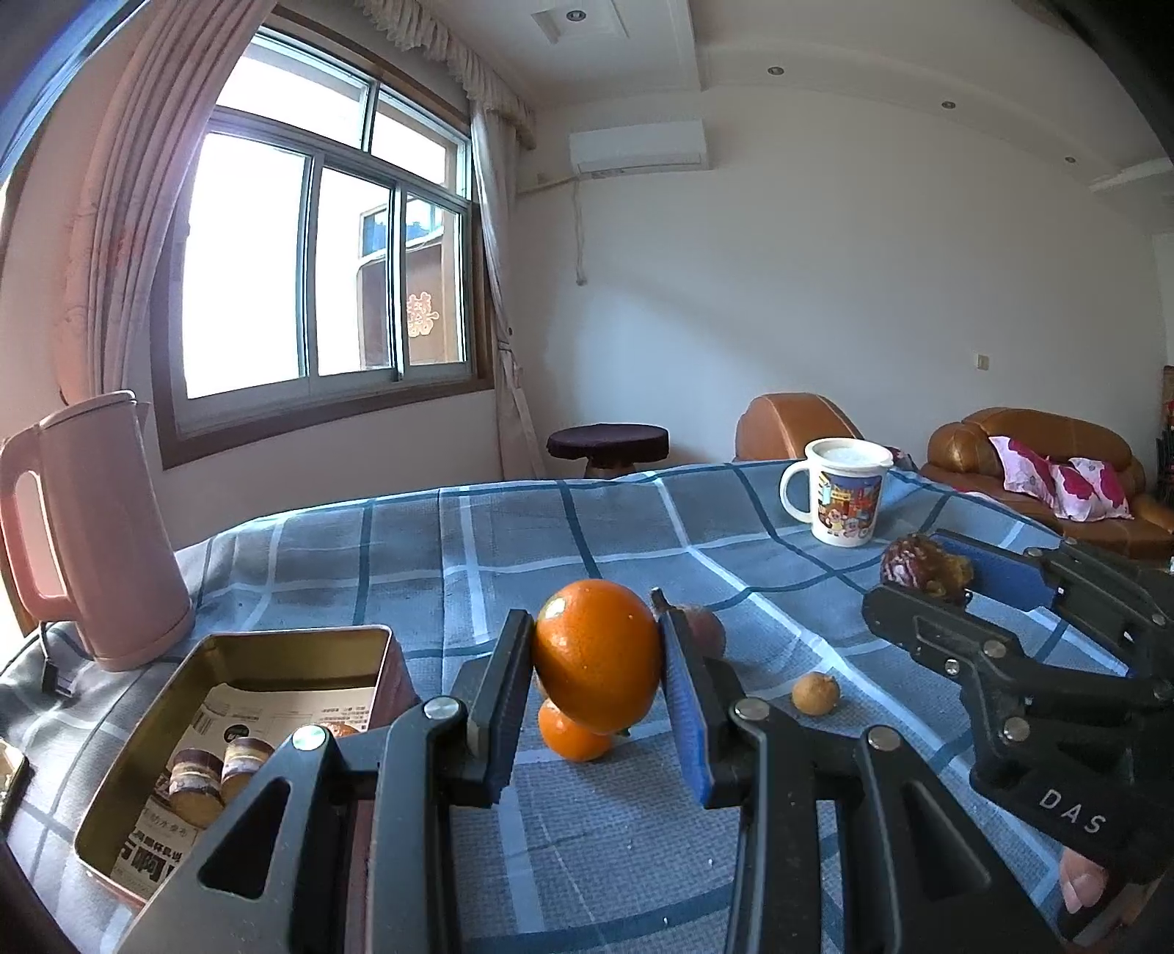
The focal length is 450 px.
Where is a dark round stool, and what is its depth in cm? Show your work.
Pixel: (613, 448)
Edges: (548, 450), (668, 450)
Size in pixels = 668 − 548 = 120 px
Physical size ≈ 58.3 cm
Depth = focal length × physical size ÷ size in pixels = 450 × 58.3 ÷ 120 = 218.6 cm
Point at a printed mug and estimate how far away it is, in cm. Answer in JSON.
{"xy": [845, 472], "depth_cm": 38.6}
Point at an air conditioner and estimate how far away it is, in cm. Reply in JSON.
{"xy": [658, 147], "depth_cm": 189.8}
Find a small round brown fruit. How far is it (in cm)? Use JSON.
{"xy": [817, 693], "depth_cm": 20.3}
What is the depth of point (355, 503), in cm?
43.0
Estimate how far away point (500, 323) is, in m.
2.315
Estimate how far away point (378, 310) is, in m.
1.618
